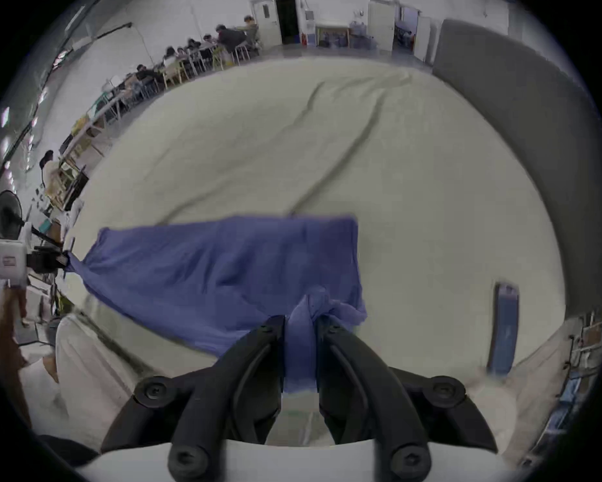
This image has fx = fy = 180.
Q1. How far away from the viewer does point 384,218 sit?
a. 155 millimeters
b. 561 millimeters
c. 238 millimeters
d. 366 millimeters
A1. c. 238 millimeters

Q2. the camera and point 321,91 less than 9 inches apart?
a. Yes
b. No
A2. b. No

